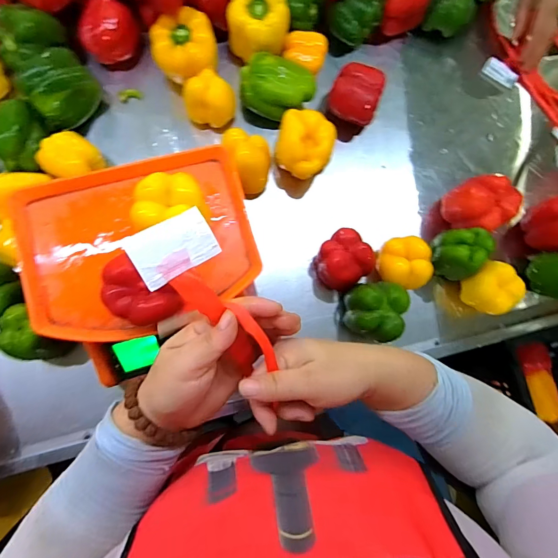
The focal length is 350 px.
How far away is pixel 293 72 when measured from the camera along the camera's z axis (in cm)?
56.1

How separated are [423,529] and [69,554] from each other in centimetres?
26.6

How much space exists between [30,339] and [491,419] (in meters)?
0.549

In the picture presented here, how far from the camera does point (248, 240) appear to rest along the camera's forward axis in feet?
1.549

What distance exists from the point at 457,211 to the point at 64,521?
624 mm

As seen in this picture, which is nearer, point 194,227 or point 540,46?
point 194,227

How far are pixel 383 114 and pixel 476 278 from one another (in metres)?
0.339

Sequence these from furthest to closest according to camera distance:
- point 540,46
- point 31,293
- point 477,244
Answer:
point 540,46 > point 477,244 > point 31,293

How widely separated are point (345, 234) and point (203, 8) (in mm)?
429

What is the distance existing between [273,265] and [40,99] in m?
0.450

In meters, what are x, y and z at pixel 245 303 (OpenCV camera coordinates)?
(-0.026, 0.019, 0.277)

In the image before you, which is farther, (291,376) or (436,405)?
(436,405)

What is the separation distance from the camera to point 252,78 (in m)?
0.555

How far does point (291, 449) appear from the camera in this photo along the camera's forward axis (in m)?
0.311

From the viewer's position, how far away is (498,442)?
0.318 m

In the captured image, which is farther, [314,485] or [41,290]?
[41,290]

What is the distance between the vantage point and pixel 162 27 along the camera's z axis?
0.544m

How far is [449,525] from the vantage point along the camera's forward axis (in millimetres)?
242

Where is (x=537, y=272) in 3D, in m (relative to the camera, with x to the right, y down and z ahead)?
(0.439, -0.011, 0.596)

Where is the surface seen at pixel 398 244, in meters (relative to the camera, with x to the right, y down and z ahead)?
(0.190, -0.055, 0.558)

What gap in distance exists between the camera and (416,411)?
1.016 ft

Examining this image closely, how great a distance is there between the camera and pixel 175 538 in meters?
0.235

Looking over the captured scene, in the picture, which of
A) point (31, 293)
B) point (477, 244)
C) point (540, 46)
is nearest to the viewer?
point (31, 293)
